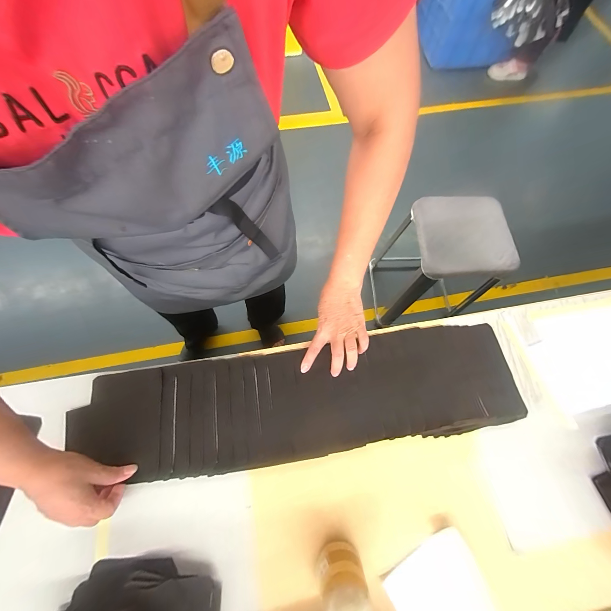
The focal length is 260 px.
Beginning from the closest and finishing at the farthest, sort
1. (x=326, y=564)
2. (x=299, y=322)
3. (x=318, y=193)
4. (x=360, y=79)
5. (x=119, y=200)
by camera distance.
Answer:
(x=119, y=200), (x=360, y=79), (x=326, y=564), (x=299, y=322), (x=318, y=193)

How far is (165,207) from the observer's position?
0.229 meters

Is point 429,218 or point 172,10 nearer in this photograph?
point 172,10

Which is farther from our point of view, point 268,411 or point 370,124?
point 268,411

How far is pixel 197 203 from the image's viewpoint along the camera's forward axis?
0.804 feet

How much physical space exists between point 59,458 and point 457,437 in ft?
1.900

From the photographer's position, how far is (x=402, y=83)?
0.258 metres

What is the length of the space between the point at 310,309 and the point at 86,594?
3.371 feet

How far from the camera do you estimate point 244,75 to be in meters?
0.177

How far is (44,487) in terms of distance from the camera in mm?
319

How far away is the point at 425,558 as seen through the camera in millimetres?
370

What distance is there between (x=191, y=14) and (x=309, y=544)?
57.2 cm

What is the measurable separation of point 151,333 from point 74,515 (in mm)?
1066

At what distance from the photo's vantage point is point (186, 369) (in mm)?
459

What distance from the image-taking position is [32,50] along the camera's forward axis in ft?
0.475

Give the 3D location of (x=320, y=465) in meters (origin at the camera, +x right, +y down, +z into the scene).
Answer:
(0.024, 0.256, 0.421)

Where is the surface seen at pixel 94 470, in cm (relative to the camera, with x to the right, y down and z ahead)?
(-29.2, 22.9, 36.3)

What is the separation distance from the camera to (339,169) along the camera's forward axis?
1.396 m

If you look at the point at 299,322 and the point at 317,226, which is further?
the point at 317,226

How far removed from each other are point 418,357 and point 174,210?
447mm

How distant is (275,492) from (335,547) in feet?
0.361

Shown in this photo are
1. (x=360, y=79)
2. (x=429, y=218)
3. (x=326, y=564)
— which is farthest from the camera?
(x=429, y=218)

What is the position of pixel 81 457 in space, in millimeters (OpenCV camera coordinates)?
(-306, 208, 360)
